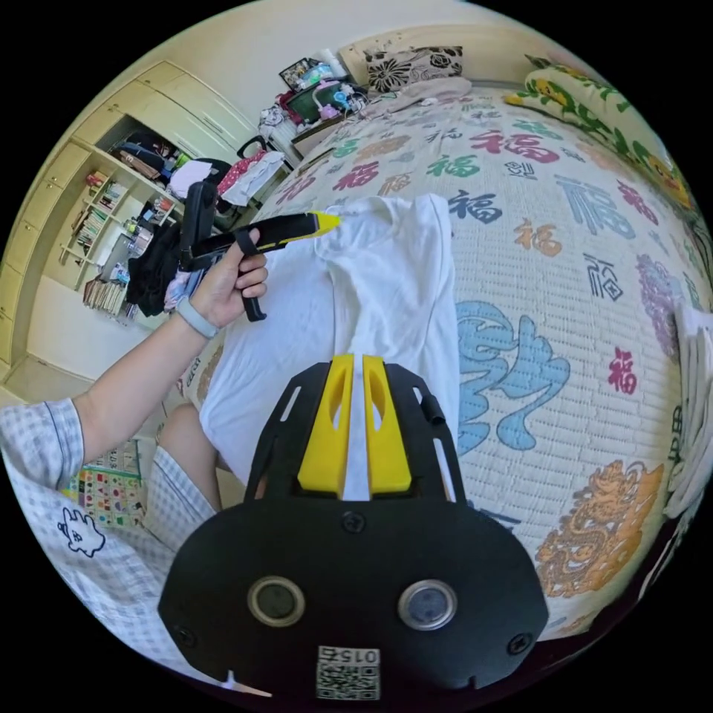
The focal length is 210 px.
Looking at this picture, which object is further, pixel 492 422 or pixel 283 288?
pixel 283 288

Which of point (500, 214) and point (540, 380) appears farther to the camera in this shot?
point (500, 214)

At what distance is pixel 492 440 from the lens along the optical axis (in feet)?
0.478

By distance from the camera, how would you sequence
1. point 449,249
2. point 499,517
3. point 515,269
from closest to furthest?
point 499,517 < point 515,269 < point 449,249

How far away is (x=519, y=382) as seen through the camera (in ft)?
0.478

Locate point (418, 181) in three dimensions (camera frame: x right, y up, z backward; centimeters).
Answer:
(10.3, 30.5, -26.4)

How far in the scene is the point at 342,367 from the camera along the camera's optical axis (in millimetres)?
108

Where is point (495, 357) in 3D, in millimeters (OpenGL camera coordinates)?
(122, 5, -161)

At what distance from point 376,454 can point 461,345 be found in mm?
150

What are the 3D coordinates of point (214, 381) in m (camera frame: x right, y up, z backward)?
(-0.285, -0.037, -0.358)

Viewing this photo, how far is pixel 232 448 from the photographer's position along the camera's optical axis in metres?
0.288

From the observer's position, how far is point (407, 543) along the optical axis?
4.0 cm

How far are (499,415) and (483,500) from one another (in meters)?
0.074

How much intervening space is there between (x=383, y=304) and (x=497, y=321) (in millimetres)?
121

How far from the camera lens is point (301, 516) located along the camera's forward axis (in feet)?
0.149

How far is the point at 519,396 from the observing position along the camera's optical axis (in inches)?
5.63

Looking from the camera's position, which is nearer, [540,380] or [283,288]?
[540,380]

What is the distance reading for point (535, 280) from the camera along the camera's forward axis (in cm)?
15.4

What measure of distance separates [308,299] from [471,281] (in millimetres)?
217

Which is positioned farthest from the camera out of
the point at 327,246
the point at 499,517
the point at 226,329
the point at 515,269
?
the point at 226,329

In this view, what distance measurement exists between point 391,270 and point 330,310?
3.66 inches

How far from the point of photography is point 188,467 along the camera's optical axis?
0.309 meters

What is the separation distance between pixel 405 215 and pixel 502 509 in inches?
13.75
